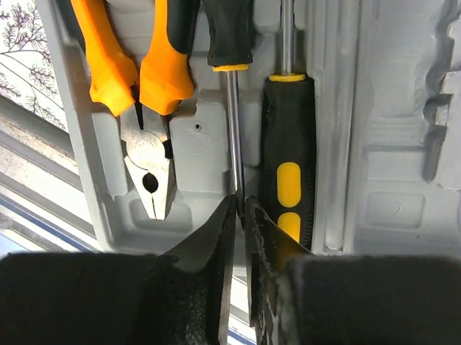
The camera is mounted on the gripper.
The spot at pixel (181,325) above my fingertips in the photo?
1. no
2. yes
1.
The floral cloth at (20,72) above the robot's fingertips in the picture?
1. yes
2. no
1.
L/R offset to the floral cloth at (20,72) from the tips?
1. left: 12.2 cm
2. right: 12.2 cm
1.
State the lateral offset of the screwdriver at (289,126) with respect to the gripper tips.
Right: 1.9 cm.
